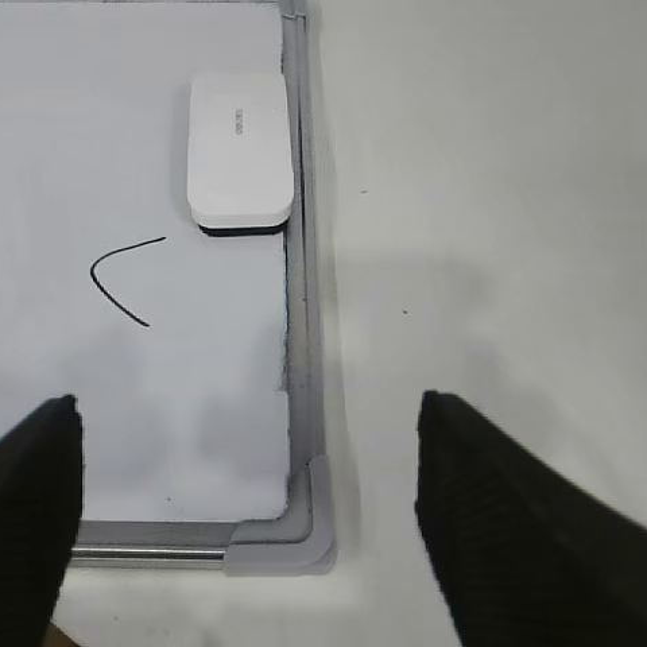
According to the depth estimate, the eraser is 15 inches from the camera.
